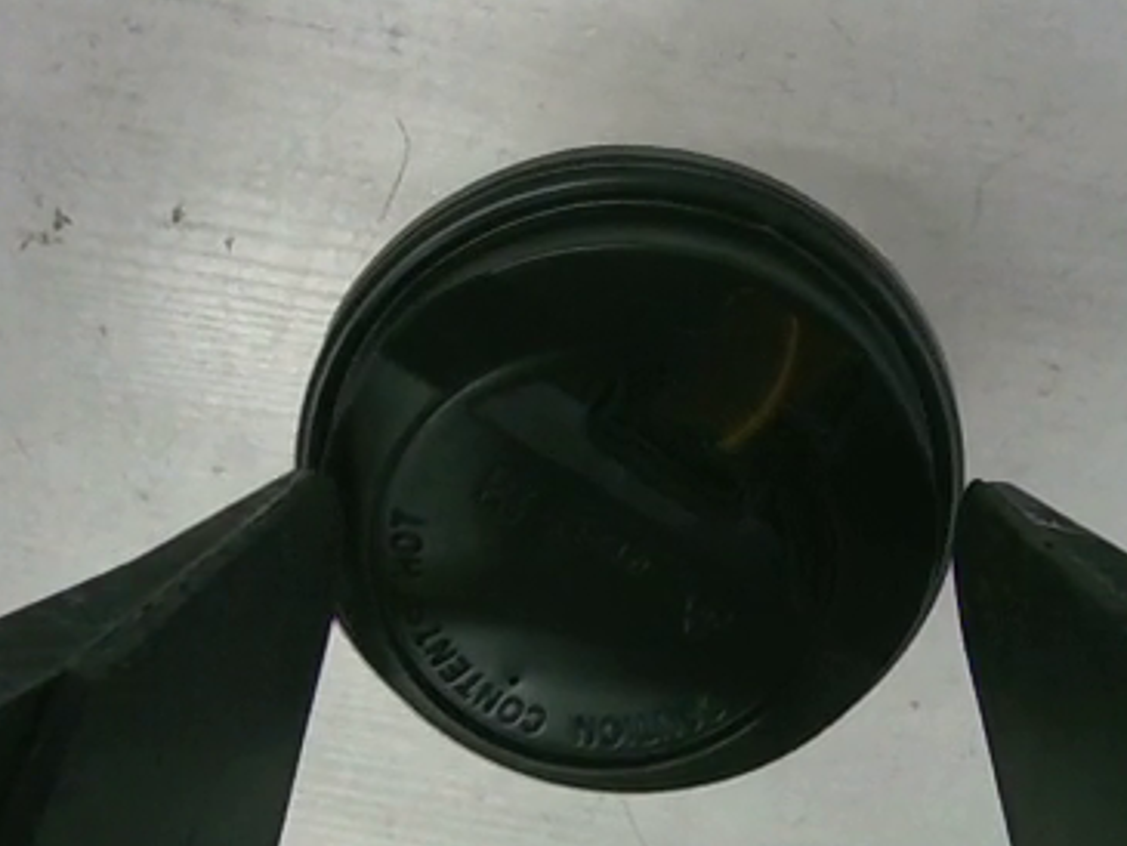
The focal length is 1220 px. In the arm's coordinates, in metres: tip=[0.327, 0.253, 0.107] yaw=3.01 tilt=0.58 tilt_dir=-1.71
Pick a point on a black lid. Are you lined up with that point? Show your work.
Black lid: at (634, 430)
Going straight down, the gripper lands at: (642, 503)
Offset right in the image ≈ -0.001 m
Offset up in the image ≈ 0.010 m
Image right, in the arm's axes = (cos(yaw), sin(yaw)) = (cos(3.01), sin(3.01)) = (-0.991, 0.131)
Image up, in the arm's axes = (-sin(yaw), cos(yaw)) = (-0.131, -0.991)
Move = offset right × image right + offset up × image up = -0.001 × (-0.991, 0.131) + 0.010 × (-0.131, -0.991) = (0.000, -0.010) m
Target = tip + move = (0.327, 0.253) + (0.000, -0.010) = (0.327, 0.243) m
Distance to move = √(0.000² + (-0.010)²) = 0.010 m
Lined up (within 0.02 m)? 0.010 < 0.02, so yes
